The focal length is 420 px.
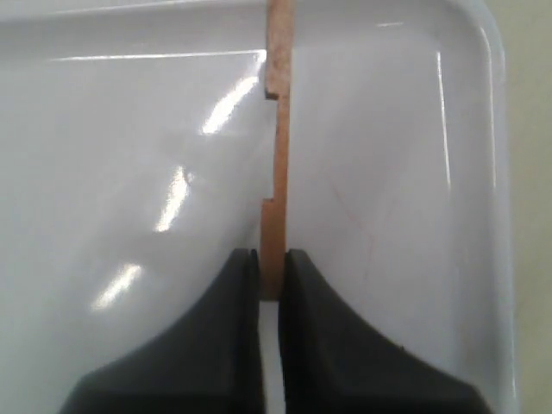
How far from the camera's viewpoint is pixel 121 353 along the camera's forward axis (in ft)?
0.505

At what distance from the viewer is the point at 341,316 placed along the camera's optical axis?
0.081 metres

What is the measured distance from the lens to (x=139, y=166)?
0.150 meters

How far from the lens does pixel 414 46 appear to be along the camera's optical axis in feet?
0.492

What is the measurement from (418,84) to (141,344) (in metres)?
0.136

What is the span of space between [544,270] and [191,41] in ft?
0.497

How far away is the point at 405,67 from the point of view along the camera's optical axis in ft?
0.494

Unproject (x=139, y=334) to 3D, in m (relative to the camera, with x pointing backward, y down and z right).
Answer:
(-0.154, 0.053, -0.049)

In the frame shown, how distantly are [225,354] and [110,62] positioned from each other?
117 mm

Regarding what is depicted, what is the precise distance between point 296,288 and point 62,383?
0.366 feet

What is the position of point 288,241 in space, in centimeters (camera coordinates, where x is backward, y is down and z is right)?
(-15.3, 1.9, 0.5)

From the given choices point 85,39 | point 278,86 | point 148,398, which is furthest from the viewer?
point 85,39

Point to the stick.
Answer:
[278,155]

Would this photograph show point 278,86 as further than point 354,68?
No

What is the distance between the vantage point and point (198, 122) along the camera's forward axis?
150mm

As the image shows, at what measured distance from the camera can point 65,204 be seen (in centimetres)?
15.0

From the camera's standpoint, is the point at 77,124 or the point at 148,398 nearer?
the point at 148,398

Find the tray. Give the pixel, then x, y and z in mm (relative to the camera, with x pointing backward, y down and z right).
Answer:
(130, 129), at (-149, -20, -50)

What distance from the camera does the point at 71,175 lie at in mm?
149
